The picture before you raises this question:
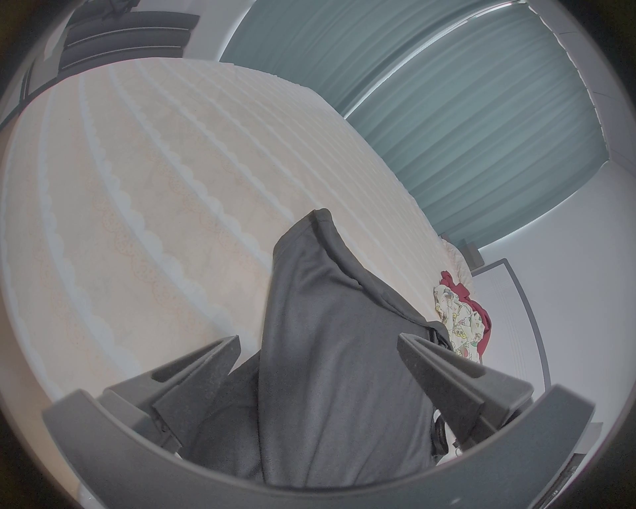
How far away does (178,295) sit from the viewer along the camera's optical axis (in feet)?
0.37

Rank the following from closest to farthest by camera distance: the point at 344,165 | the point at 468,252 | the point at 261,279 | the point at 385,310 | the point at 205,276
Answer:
the point at 205,276
the point at 261,279
the point at 385,310
the point at 344,165
the point at 468,252

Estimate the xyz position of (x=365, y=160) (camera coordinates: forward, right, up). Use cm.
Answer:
(67.3, 20.7, 40.4)

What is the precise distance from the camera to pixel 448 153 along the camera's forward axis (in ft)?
3.41

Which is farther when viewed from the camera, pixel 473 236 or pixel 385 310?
pixel 473 236

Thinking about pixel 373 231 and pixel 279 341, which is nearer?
pixel 279 341

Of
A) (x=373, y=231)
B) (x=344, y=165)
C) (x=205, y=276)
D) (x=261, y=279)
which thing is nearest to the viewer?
(x=205, y=276)

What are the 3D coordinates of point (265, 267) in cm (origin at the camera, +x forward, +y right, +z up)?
(17.7, -5.4, -1.4)

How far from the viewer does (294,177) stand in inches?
11.14

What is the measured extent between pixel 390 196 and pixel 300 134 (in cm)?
43.8

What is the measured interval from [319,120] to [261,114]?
0.34 metres

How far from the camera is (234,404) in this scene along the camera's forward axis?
96mm

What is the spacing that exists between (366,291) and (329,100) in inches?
62.27

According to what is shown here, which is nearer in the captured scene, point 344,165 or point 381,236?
point 381,236

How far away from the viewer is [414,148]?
1136 millimetres

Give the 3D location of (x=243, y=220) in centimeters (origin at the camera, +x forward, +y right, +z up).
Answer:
(18.3, -8.4, 3.8)

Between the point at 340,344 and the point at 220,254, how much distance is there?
0.543ft

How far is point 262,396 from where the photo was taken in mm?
111

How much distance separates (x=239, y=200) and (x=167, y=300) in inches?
5.26

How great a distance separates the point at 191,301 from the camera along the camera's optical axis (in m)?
0.12

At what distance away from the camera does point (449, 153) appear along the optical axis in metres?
1.03

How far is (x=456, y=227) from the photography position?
1395 millimetres

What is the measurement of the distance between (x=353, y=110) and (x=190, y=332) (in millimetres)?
1636
